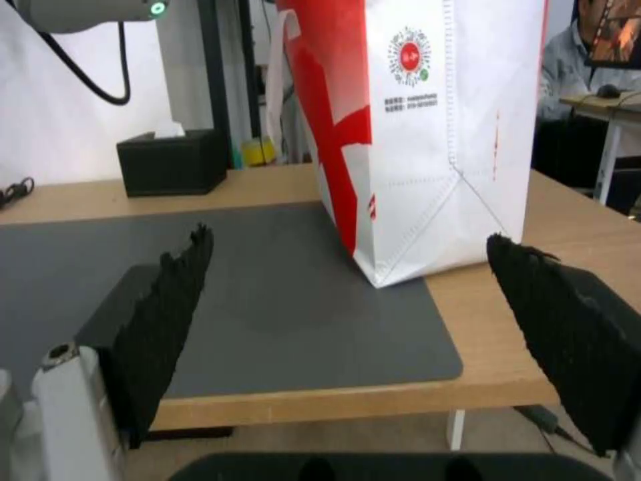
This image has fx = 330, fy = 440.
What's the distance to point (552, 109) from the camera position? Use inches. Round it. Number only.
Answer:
73
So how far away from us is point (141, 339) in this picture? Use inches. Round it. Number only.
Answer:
3
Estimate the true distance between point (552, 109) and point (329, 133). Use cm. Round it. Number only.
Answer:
204
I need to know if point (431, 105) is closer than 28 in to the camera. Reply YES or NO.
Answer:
YES
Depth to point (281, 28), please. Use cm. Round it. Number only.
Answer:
39
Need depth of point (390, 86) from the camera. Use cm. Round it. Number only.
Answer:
35
